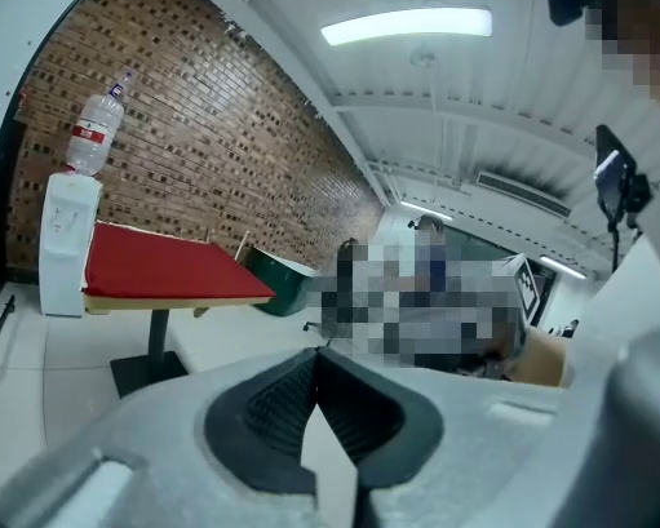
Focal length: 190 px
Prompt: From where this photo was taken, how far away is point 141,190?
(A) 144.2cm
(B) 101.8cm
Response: (B)

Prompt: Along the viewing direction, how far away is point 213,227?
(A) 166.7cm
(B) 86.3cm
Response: (A)

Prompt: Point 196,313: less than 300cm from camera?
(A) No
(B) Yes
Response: (B)

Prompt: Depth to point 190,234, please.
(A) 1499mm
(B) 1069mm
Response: (A)

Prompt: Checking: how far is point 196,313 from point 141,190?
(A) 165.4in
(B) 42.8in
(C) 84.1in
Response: (B)

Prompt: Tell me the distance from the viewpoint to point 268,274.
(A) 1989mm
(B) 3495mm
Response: (A)

